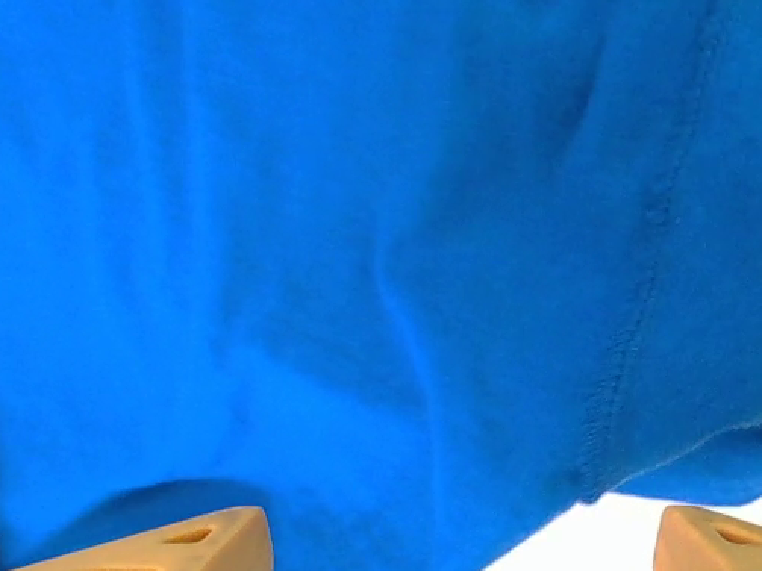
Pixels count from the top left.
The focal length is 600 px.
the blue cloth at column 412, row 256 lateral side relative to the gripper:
left
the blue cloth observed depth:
6.0 in
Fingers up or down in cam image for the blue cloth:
up
